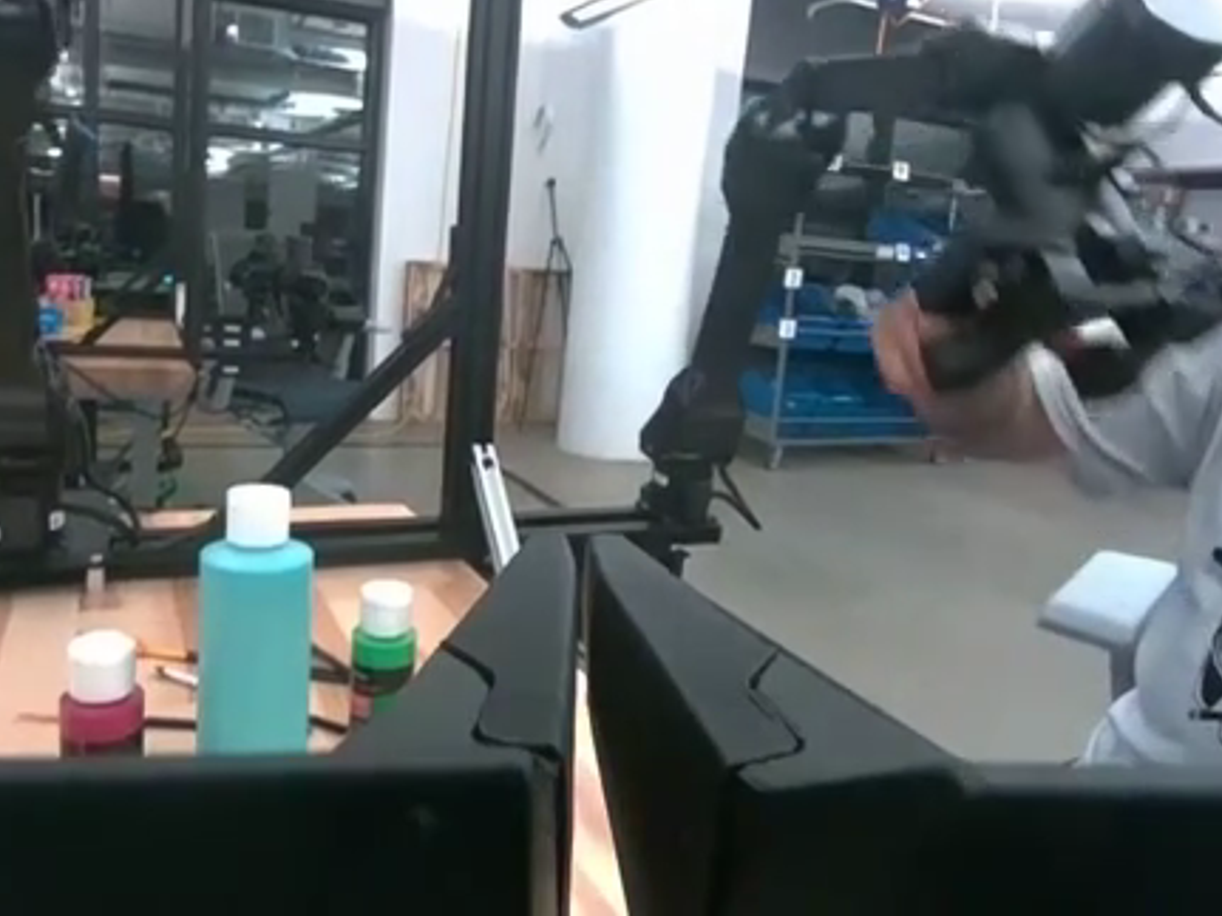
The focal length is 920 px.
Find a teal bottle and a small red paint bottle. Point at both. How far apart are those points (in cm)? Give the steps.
Teal bottle: pixel (256, 594), depth: about 39.4 cm
Small red paint bottle: pixel (103, 701), depth: about 38.5 cm
Offset in the image plane: about 7.6 cm
Depth offset = 39.4 - 38.5 = 0.9 cm
Total distance = sqrt(offset in the image plane^2 + depth offset^2) = sqrt(7.6^2 + 0.9^2) = 7.7 cm
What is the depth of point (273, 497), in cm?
40.9
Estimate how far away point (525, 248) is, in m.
4.256
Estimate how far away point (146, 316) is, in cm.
260.3
